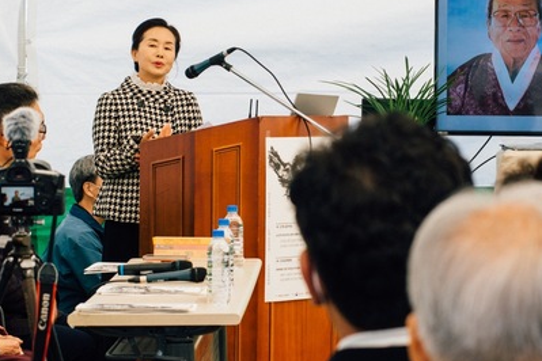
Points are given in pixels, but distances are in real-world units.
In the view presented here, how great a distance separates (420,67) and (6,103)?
8.04 feet

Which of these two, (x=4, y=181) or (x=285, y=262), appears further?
(x=285, y=262)

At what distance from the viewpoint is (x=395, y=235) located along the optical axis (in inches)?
50.0

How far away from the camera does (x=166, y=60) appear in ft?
16.2

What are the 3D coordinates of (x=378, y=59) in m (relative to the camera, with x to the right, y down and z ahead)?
(0.53, -0.60, 5.91)

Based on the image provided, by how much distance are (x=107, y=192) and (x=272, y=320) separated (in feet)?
3.20

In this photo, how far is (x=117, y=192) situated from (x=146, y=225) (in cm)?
32

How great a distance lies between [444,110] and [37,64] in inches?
80.5

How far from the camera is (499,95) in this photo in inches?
206

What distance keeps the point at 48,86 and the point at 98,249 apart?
1201 mm

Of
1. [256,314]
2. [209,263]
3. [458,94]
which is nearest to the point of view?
[209,263]

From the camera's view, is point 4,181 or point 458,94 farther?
point 458,94

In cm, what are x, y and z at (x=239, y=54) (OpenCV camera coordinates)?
(-15, -61, 592)

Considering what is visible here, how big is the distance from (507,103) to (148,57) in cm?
158

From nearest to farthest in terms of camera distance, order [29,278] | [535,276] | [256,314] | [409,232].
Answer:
[535,276], [409,232], [29,278], [256,314]

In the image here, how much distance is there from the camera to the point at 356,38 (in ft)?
19.5

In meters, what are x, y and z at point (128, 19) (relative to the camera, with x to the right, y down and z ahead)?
(-0.70, -0.79, 5.99)

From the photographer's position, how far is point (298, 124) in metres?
4.29

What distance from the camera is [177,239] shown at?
3.79m

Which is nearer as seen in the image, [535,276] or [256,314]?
[535,276]

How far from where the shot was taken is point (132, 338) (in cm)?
317

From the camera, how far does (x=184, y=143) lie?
423cm

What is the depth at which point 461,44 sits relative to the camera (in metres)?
5.21
